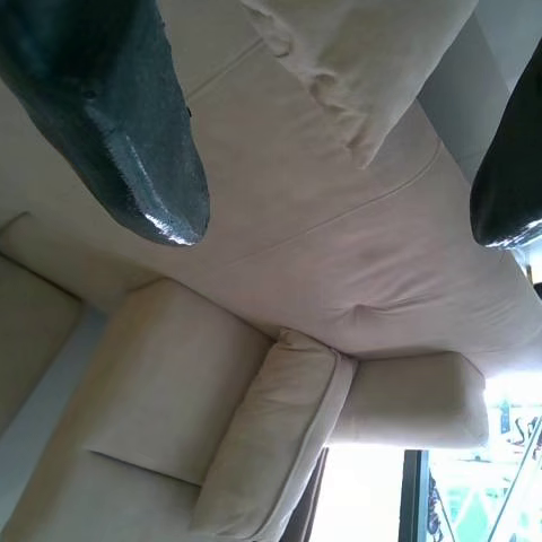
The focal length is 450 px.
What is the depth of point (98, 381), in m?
0.914
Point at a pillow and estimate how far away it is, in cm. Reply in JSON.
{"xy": [281, 426], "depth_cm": 101.1}
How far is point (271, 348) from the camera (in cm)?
106.3
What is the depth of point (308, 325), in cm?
101.7
